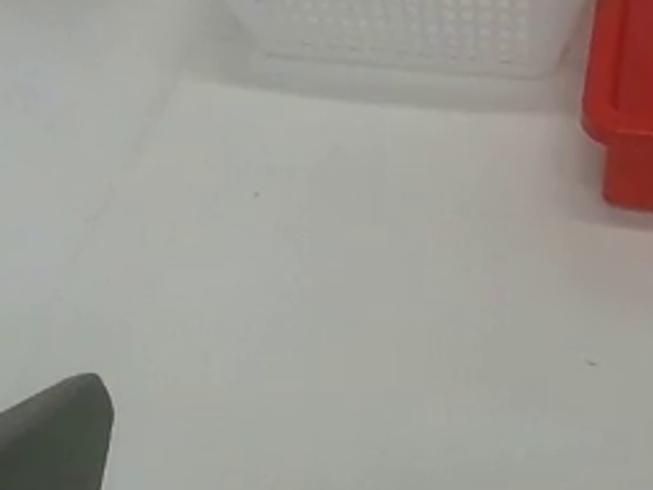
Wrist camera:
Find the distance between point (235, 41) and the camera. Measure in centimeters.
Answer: 66.3 cm.
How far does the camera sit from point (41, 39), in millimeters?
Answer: 687 mm.
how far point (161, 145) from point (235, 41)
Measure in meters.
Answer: 0.100 m.
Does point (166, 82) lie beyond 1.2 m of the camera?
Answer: No.
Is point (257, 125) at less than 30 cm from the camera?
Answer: No.
